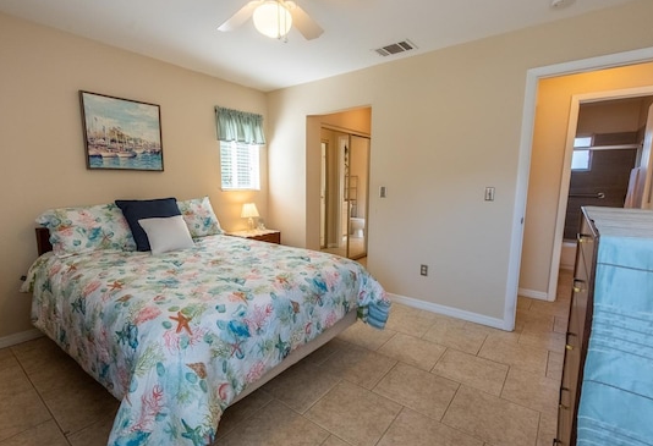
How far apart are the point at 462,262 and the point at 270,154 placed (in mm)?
2789

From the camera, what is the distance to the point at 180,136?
11.0ft

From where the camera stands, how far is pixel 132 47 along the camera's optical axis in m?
2.80

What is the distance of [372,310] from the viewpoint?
239 cm

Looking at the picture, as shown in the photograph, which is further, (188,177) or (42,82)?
(188,177)

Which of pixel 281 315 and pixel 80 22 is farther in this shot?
pixel 80 22

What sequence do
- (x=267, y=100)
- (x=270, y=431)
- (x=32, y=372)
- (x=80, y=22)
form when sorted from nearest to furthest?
(x=270, y=431) → (x=32, y=372) → (x=80, y=22) → (x=267, y=100)

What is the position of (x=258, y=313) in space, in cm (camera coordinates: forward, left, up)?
(156, 35, -46)

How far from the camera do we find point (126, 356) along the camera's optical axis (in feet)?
4.32

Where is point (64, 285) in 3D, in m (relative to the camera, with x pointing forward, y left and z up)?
(1.84, 1.64, -0.39)

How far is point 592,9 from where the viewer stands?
2313 millimetres

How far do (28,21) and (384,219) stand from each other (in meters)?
3.48

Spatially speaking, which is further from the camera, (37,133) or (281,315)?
(37,133)

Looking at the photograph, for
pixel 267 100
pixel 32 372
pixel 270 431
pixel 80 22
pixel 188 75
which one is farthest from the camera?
pixel 267 100

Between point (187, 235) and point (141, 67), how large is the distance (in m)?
1.76

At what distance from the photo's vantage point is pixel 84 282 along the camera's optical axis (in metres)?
1.74

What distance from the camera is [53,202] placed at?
2493mm

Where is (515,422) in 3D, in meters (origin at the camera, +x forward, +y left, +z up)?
(1.74, -1.02, -1.09)

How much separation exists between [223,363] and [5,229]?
90.2 inches

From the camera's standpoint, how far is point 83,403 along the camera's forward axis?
1730 mm

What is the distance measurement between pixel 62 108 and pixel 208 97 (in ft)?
4.74

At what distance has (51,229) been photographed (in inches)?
89.3

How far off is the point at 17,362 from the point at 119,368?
1.49 m
